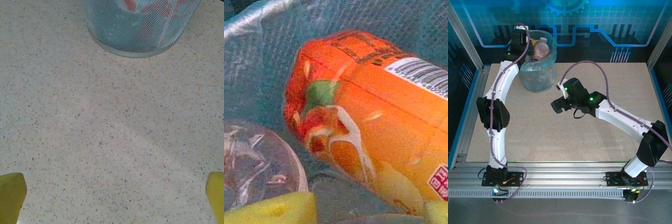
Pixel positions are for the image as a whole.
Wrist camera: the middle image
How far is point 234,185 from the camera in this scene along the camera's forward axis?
13.2 cm

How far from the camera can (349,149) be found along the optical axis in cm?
15.5

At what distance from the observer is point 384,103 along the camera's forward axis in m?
0.144

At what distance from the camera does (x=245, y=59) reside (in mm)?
186

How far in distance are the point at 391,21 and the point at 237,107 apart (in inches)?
3.45

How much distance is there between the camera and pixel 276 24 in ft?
0.600

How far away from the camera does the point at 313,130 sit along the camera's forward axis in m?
0.168

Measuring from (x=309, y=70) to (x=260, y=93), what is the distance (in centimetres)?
3.9

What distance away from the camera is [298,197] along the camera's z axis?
0.092 m

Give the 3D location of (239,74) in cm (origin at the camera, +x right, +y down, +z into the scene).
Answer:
(-4.5, -1.8, 18.8)

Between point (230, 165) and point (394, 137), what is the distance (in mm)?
56

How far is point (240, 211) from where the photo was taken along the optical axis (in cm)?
8.4

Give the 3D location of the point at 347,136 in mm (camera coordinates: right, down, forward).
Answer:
(4, 9, 155)

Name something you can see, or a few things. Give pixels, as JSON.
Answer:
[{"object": "orange-labelled bottle", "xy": [443, 146]}]

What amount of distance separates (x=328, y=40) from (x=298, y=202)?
0.105m
